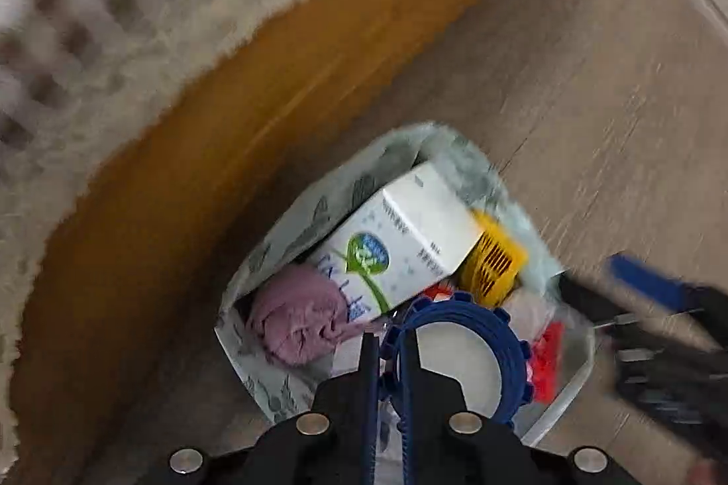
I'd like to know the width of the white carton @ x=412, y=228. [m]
0.078 meters.
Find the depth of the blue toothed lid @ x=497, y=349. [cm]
14.0 centimeters.
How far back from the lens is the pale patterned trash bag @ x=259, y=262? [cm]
25.9 centimeters.
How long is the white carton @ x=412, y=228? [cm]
11.5 centimeters.
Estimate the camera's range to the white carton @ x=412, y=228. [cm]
28.7 centimeters.
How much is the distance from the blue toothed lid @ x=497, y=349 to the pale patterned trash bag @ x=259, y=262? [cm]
17.3 centimeters.
